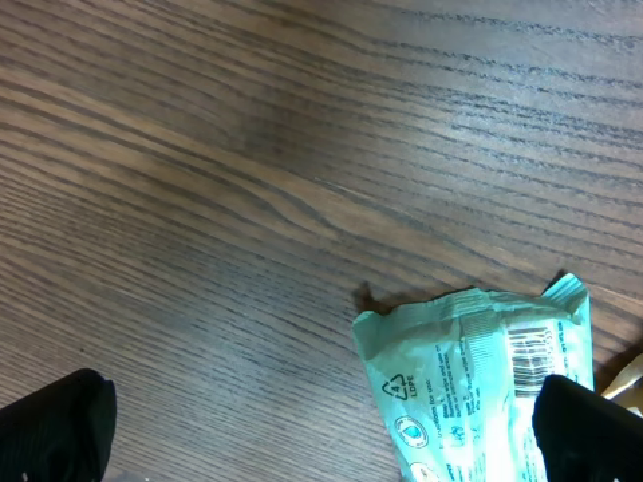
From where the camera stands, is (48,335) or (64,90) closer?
(64,90)

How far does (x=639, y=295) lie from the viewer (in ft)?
0.510

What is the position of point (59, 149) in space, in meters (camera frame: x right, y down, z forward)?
(-0.100, -0.035, 0.163)

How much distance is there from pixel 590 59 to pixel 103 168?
17.2cm

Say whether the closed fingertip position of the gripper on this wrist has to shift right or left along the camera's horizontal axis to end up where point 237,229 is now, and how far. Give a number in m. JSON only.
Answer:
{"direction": "left", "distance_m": 0.030}

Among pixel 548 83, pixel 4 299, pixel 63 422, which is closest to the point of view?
pixel 63 422

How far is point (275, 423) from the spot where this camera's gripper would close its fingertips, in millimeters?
104

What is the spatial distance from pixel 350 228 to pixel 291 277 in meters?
0.030

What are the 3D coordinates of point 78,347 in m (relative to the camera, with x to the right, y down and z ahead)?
(-0.107, 0.047, 0.188)

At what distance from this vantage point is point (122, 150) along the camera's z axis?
16.1cm

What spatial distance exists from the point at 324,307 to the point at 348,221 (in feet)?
0.117

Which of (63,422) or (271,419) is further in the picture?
(271,419)

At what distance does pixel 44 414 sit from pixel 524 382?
0.138m

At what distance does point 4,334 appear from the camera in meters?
0.190

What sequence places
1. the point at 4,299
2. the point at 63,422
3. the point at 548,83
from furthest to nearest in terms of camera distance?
1. the point at 4,299
2. the point at 548,83
3. the point at 63,422

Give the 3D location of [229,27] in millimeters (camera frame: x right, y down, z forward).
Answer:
(-31, -72, 145)

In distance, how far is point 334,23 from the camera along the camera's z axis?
14.2 cm

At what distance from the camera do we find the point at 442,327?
0.500 ft

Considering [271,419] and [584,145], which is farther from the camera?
[271,419]

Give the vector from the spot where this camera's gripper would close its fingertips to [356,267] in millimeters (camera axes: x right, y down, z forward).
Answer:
(15, -24, 69)

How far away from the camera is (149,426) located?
0.195m

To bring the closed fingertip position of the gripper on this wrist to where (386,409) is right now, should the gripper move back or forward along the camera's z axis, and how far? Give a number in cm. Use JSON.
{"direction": "forward", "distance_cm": 6.0}

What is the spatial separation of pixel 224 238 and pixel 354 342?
0.213 feet

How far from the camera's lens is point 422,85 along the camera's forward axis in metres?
0.144

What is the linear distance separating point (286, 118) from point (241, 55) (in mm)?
26

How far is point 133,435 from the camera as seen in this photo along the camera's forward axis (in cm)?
19.8

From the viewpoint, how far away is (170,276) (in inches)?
6.82
